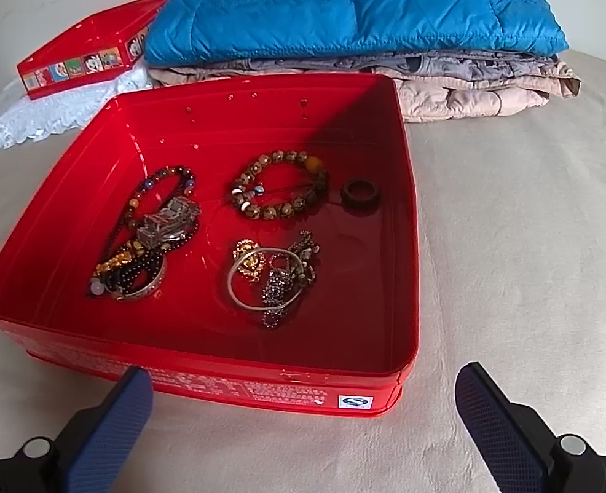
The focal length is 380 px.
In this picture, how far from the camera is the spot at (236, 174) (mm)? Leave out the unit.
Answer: 306
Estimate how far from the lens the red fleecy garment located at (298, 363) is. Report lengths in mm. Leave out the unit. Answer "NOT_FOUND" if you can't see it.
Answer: NOT_FOUND
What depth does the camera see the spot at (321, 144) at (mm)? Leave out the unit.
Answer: 316
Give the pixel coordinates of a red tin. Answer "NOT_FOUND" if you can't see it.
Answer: (365, 234)
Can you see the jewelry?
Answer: yes
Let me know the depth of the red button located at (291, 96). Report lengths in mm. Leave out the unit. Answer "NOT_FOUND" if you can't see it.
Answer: NOT_FOUND
